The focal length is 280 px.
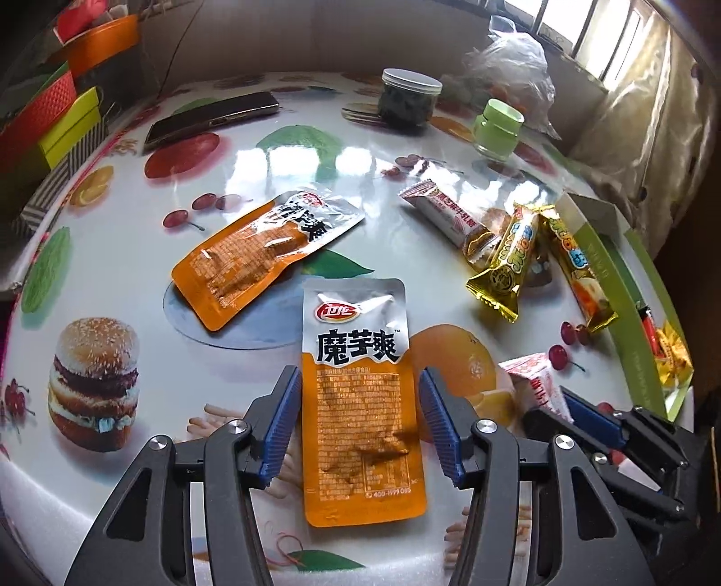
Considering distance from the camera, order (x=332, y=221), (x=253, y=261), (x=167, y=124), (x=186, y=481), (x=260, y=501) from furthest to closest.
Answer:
(x=167, y=124)
(x=332, y=221)
(x=253, y=261)
(x=260, y=501)
(x=186, y=481)

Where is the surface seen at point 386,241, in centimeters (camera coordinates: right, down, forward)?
(1.8, -3.9, 17.4)

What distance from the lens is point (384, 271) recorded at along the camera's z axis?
6.37 inches

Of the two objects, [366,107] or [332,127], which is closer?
[332,127]

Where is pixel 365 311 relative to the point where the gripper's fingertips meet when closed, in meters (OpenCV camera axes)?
(0.004, -0.031, 0.007)

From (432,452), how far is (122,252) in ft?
0.764

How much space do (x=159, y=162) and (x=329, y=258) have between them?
212mm

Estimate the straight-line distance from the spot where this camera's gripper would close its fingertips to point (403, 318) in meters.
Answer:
0.036

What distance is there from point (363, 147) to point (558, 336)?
0.229 meters

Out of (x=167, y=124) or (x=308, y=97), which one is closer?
(x=167, y=124)

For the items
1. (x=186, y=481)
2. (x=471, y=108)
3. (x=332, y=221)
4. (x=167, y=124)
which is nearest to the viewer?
(x=186, y=481)

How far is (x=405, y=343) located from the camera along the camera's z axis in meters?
0.132

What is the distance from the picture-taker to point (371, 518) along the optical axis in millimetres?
92

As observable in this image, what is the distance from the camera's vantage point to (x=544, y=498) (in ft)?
0.163

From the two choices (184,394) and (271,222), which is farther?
(271,222)

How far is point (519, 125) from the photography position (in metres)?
0.228

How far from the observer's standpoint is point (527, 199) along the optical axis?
0.781ft

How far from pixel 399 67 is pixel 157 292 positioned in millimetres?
556

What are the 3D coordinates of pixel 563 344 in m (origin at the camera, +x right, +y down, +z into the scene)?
(0.145, 0.029, 0.156)

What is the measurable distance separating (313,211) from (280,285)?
5.7 centimetres

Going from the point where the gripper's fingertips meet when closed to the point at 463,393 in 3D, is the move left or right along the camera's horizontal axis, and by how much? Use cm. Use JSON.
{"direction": "right", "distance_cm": 5.5}

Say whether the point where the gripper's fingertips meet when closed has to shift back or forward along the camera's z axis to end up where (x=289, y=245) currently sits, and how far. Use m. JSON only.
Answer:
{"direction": "forward", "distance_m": 0.025}

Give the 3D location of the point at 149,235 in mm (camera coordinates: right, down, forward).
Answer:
(-149, -48, 152)

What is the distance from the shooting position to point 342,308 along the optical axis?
0.453 ft

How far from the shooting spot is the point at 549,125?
1.067 feet

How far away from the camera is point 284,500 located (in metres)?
0.098

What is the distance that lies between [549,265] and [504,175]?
0.416 ft
